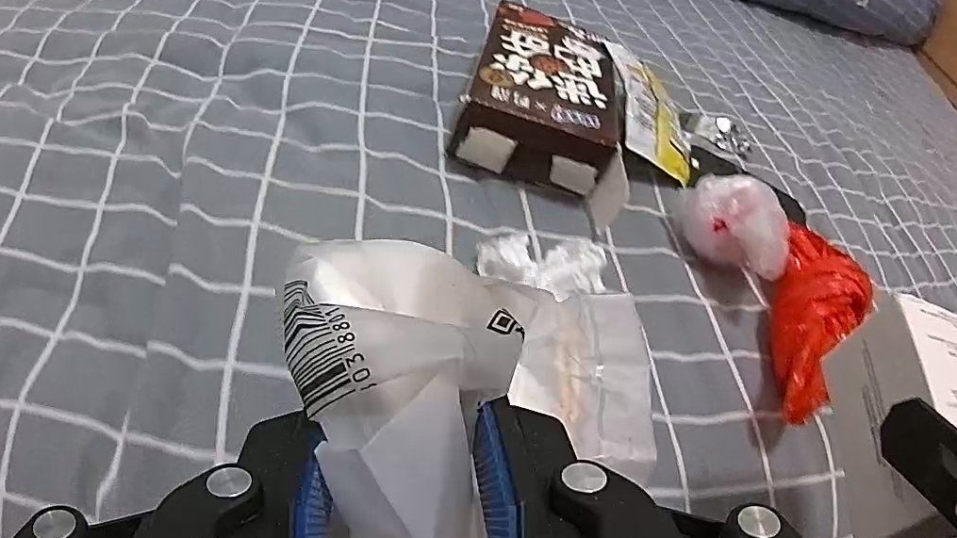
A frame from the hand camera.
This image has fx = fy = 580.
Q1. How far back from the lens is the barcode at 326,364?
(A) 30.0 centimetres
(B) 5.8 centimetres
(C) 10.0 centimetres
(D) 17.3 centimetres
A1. C

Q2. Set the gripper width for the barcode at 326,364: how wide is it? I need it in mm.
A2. 14 millimetres.

